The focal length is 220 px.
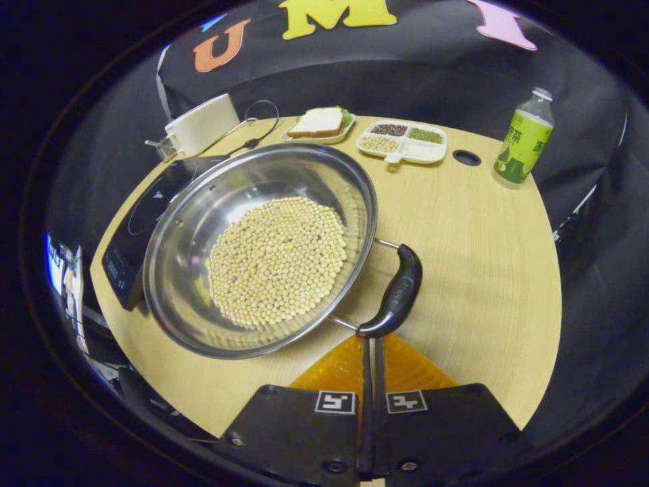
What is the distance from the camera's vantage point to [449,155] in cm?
32.9

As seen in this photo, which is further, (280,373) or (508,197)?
(508,197)

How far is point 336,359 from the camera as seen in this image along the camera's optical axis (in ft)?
0.34

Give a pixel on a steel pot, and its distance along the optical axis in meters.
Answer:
(205, 223), 0.288 meters

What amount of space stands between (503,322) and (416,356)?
5.80 inches

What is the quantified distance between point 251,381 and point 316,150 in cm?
31.5

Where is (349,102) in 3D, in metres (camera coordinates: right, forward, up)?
(0.050, 0.540, 0.496)

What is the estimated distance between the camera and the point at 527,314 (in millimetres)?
148

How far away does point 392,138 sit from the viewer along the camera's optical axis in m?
0.36

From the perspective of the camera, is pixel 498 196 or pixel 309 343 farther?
pixel 498 196

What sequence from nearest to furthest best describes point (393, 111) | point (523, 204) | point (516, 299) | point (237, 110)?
point (516, 299)
point (523, 204)
point (393, 111)
point (237, 110)

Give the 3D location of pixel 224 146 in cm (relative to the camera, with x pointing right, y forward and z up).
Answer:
(-30.7, 52.6, 31.2)

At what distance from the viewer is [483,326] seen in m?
0.16

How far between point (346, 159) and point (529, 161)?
0.28 metres

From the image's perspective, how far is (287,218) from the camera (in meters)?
0.28

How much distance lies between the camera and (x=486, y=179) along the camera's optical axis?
0.903 ft

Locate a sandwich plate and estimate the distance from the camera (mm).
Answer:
(320, 125), 400 mm

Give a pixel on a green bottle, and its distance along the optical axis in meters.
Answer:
(522, 138), 0.172 meters

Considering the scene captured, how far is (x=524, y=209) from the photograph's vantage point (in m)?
0.22

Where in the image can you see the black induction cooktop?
(144, 203)

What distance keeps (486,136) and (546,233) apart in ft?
1.48
